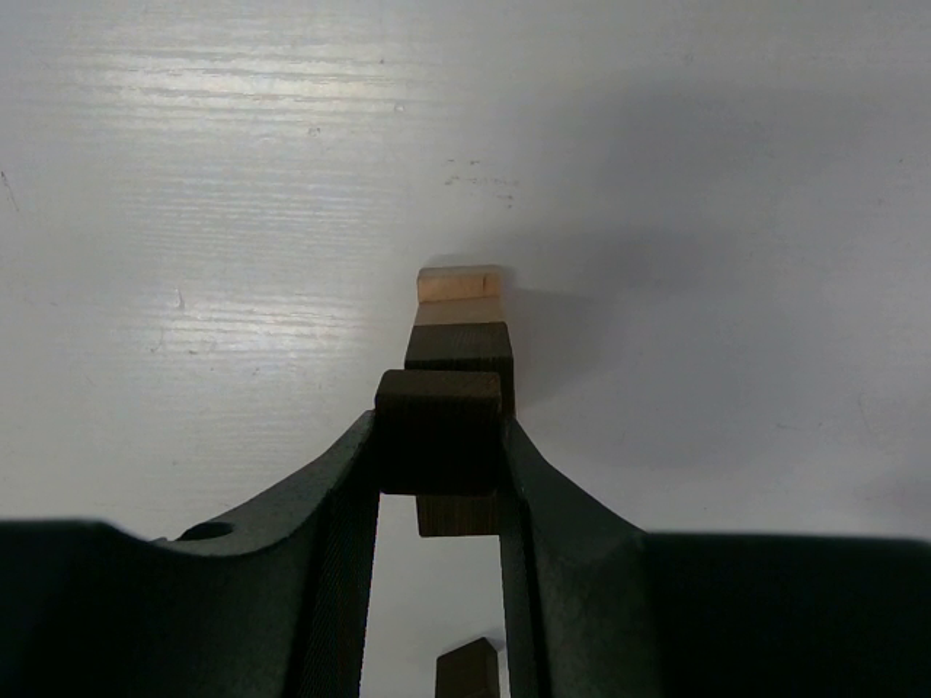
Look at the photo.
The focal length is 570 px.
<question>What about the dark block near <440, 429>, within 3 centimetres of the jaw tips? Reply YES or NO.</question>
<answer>YES</answer>
